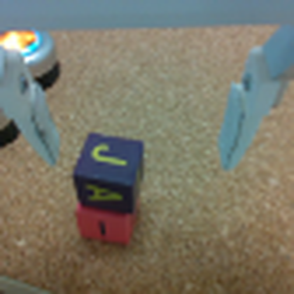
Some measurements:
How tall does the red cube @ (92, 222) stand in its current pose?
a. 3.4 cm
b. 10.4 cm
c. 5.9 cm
a
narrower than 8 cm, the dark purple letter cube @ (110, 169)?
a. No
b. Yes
b
